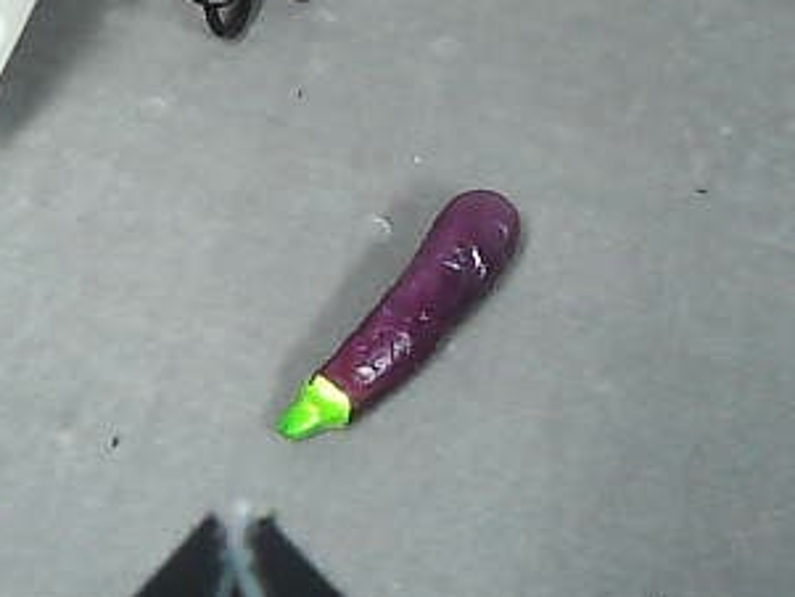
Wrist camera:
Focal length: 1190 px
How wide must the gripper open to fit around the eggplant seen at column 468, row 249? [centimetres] 3.4 centimeters
